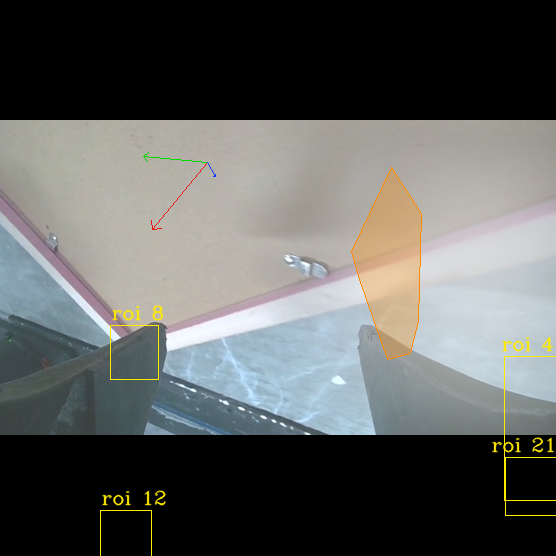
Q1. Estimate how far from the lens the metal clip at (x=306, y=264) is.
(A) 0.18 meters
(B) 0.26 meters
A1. (A)

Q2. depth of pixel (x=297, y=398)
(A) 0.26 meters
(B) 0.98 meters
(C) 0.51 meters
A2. (A)

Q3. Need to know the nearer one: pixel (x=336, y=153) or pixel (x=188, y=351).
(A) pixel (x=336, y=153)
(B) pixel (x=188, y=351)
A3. (A)

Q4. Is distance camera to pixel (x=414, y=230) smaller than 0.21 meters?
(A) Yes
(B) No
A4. (A)

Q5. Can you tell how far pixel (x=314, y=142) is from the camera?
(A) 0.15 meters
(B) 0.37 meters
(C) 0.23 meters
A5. (A)

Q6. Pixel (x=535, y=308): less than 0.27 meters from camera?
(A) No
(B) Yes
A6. (B)

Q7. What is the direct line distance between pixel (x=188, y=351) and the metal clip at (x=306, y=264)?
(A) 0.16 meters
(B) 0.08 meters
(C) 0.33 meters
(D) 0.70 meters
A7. (A)

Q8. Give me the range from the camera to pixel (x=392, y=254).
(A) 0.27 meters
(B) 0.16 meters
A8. (B)

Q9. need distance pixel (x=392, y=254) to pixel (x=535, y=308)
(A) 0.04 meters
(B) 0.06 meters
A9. (B)

